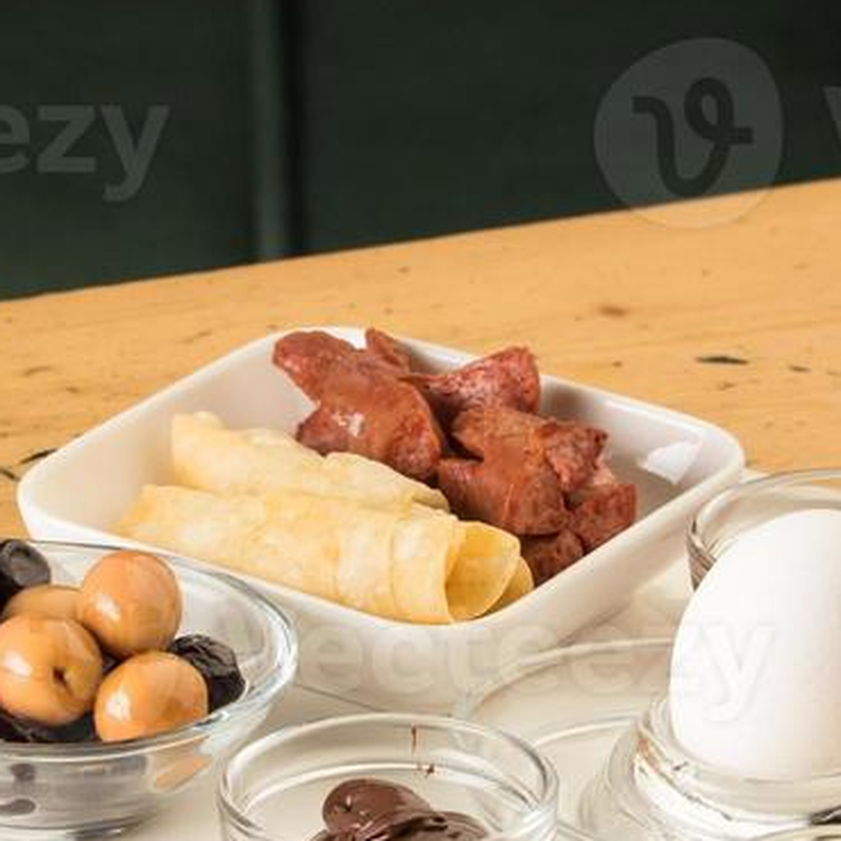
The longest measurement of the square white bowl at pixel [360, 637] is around 6 inches.
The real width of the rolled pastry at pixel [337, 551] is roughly 1 inch.
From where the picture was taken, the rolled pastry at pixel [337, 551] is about 38 inches away.
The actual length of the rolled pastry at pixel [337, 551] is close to 3 inches.
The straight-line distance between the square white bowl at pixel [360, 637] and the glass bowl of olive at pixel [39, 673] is 3 inches.
